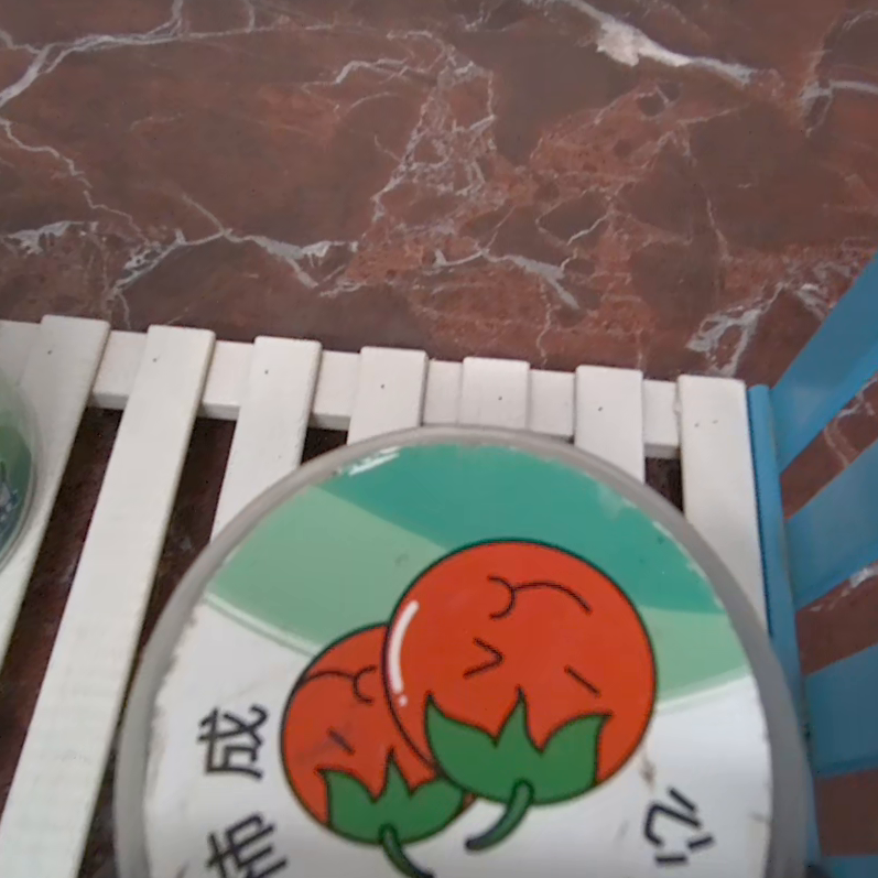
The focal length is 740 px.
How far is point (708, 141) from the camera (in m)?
0.284
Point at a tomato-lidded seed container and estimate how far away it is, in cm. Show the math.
Location: (462, 794)
Endpoints: (116, 776), (804, 776)
Size in pixels = 804 − 116 = 688 px
Real size ≈ 8.0 cm
Distance from the camera = focal length × real size ÷ size in pixels = 740 × 8.0 ÷ 688 = 8.6 cm
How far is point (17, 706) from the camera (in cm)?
18.5
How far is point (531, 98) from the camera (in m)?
0.289
